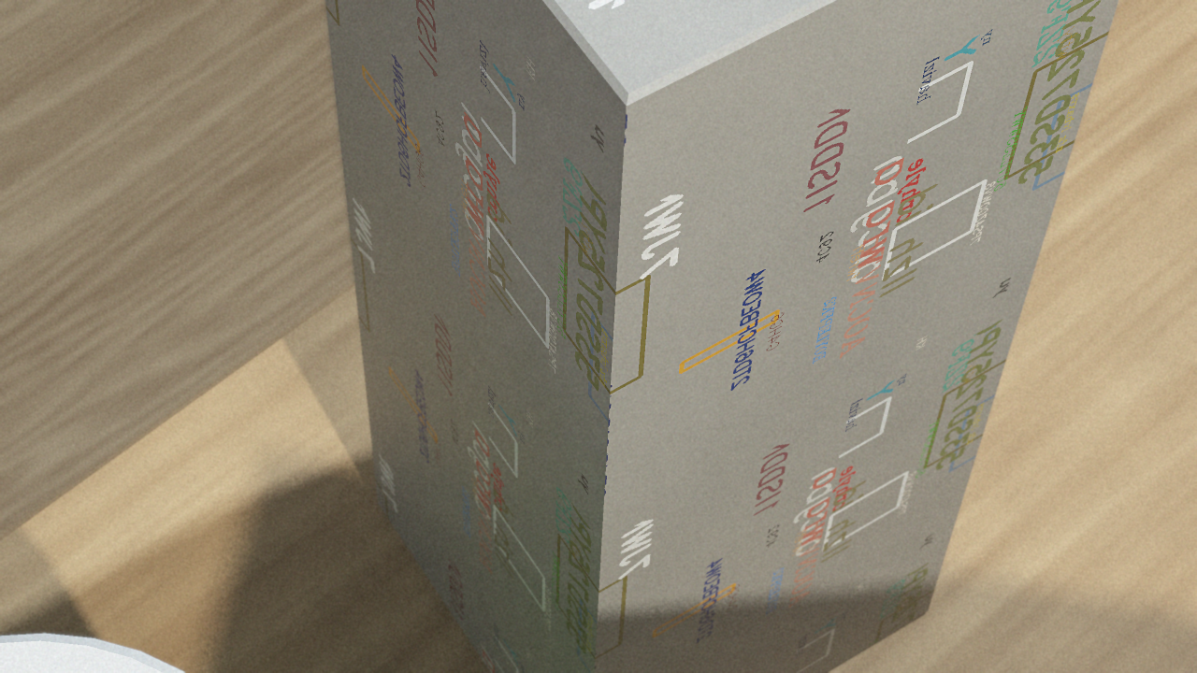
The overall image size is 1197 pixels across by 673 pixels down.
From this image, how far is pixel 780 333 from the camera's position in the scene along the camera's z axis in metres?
0.347

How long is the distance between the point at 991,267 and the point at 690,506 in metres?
0.056

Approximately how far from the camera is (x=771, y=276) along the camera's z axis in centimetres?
33.1

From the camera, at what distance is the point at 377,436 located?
0.464 metres

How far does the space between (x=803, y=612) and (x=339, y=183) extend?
85.1cm

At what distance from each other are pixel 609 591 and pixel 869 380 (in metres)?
0.050

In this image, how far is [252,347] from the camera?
1.218 meters

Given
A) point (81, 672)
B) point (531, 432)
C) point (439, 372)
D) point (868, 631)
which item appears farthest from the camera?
point (868, 631)

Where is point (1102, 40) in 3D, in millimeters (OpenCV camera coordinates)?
(66, -39, 334)

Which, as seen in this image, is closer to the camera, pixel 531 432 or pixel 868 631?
pixel 531 432

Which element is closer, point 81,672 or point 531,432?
point 81,672

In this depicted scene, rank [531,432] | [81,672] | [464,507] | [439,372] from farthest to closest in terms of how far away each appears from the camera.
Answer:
[464,507]
[439,372]
[531,432]
[81,672]

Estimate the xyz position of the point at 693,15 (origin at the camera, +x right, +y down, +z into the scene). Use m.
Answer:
(0.011, -0.036, 0.284)

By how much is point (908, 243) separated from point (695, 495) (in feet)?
0.172

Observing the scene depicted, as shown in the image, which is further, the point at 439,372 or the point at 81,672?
the point at 439,372

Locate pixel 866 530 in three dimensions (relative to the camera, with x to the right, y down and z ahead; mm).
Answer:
(45, 32, 428)

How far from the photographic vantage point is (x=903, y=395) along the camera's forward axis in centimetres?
39.1

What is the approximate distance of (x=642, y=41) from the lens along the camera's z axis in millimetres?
282

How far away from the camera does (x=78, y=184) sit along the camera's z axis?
4.146 ft

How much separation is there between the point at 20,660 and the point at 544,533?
0.295 feet

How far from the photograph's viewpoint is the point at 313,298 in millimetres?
1233

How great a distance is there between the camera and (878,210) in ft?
1.098

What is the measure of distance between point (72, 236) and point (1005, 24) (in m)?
0.982
